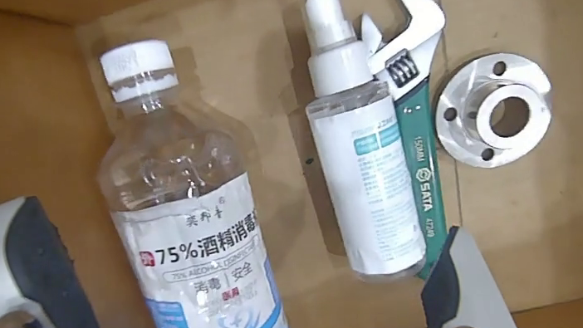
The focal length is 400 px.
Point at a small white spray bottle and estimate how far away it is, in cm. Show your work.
Position in the image: (350, 115)
Endpoints: (316, 145), (396, 123)
Span in the image = sqrt((396 - 316)^2 + (145 - 123)^2) = 83 px
Physical span: about 4.2 cm
Distance = focal length * physical span / span in the image = 400 * 4.2 / 83 = 20.2 cm
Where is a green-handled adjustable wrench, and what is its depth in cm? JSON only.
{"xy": [402, 62], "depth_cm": 20.1}
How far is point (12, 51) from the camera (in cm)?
16.8
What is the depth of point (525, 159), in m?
0.224
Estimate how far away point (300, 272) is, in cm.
25.0
